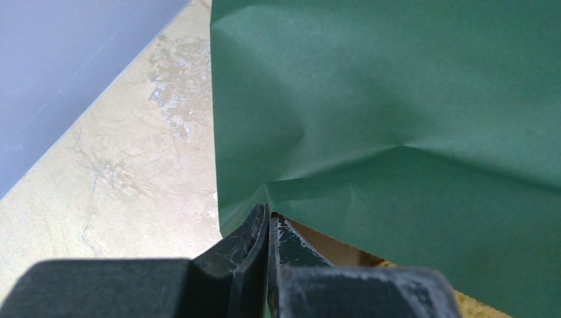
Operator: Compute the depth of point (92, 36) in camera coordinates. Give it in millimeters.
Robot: Roughly 327 millimeters
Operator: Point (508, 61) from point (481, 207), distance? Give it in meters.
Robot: Roughly 0.096 meters
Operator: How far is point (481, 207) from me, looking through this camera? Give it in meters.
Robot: Roughly 0.154 meters
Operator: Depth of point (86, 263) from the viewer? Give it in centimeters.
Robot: Roughly 3.3 centimeters
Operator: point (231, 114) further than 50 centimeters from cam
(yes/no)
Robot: No
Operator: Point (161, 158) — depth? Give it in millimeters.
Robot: Roughly 291 millimeters
